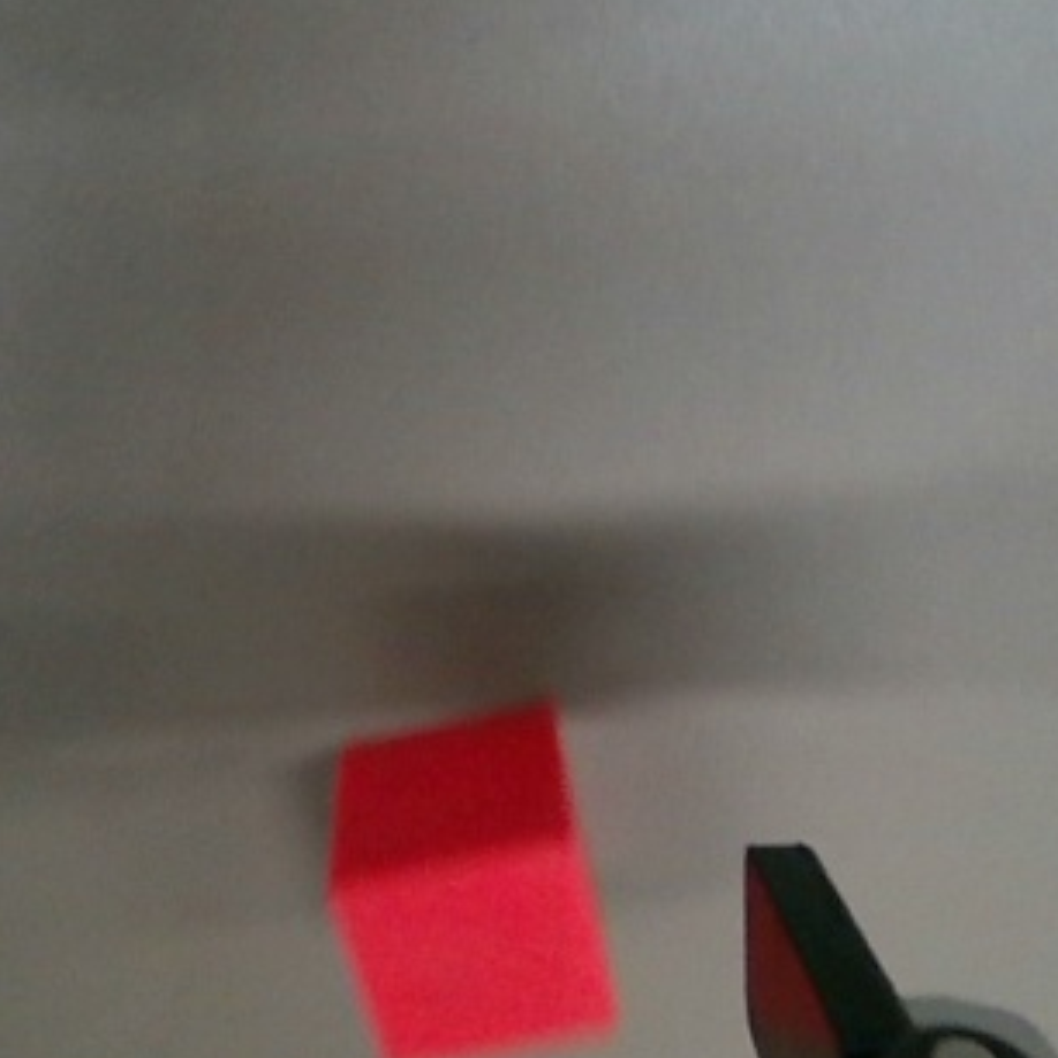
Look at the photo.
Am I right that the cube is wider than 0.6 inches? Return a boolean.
True
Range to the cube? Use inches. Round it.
The depth is 7 inches.
